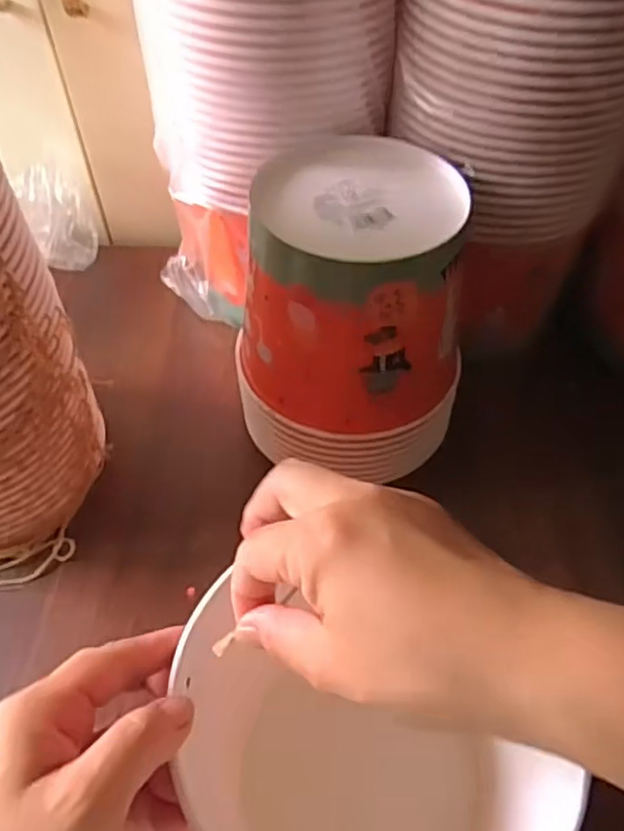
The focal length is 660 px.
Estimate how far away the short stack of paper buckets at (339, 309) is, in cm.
45.7
